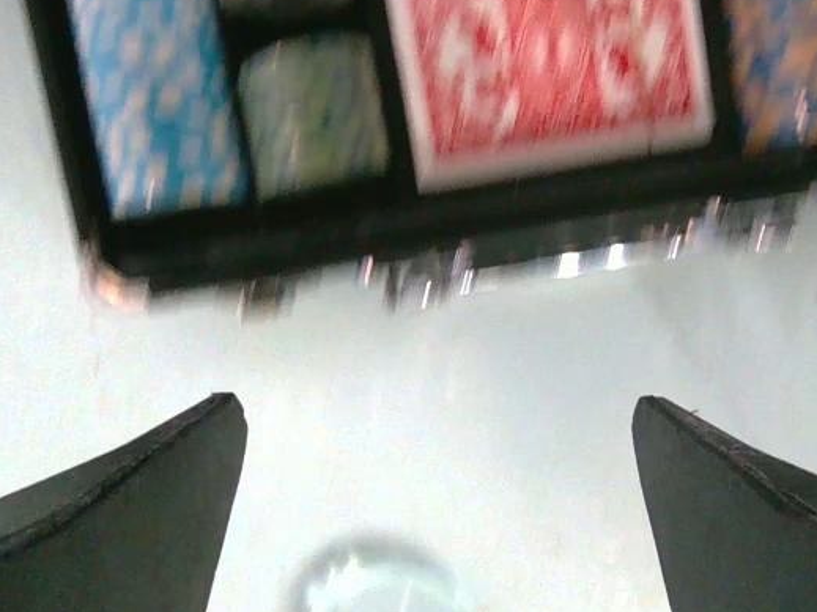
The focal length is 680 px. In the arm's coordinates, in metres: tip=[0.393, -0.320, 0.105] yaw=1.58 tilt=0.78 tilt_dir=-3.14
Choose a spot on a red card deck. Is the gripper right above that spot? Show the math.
Red card deck: pixel (553, 65)
Where the gripper would land: (435, 353)
Gap right in the image ≈ 0.035 m
Gap up in the image ≈ 0.091 m
Image right, in the arm's axes = (cos(yaw), sin(yaw)) = (cos(1.58), sin(1.58)) = (-0.009, 1.000)
Image up, in the arm's axes = (-sin(yaw), cos(yaw)) = (-1.000, -0.009)
Move = gap right × image right + gap up × image up = 0.035 × (-0.009, 1.000) + 0.091 × (-1.000, -0.009) = (-0.091, 0.034) m
New position = tip + move = (0.393, -0.320) + (-0.091, 0.034) = (0.302, -0.286) m
Distance to move = √((-0.091)² + 0.034²) = 0.097 m
Lined up (within 0.02 m)? 0.097 ≥ 0.02, so no
